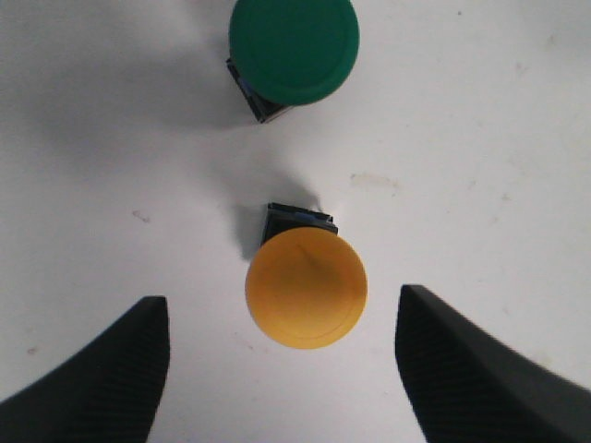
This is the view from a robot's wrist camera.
Looking at this photo, what's the depth of the yellow button located at (307, 281)? Measure in meters. Answer in JSON. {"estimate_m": 0.138}
the yellow button located at (307, 281) how wide
Measure in meters. Answer in JSON. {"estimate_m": 0.037}
